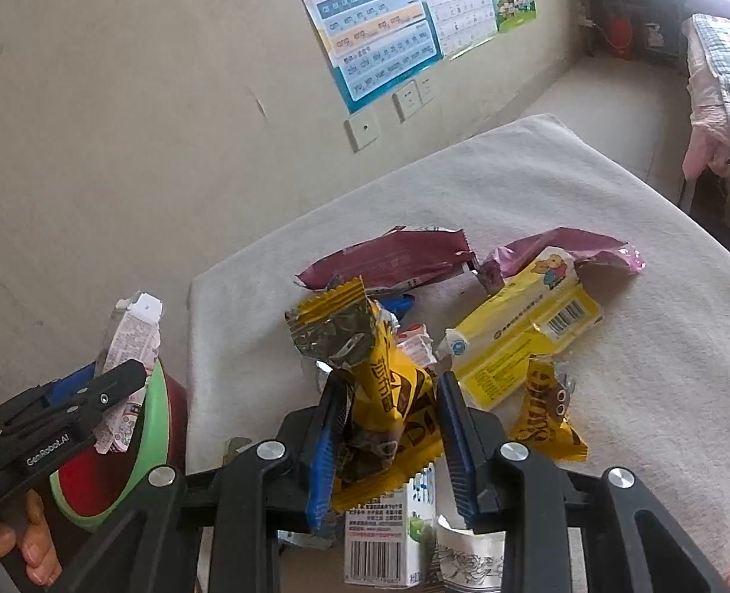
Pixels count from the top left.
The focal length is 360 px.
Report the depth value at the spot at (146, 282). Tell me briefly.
Depth: 60.3 centimetres.
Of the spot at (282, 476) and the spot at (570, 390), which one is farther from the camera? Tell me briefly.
Looks like the spot at (570, 390).
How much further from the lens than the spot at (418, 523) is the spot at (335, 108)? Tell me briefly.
Around 57.9 centimetres deeper.
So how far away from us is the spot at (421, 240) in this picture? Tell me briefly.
About 28.2 centimetres.
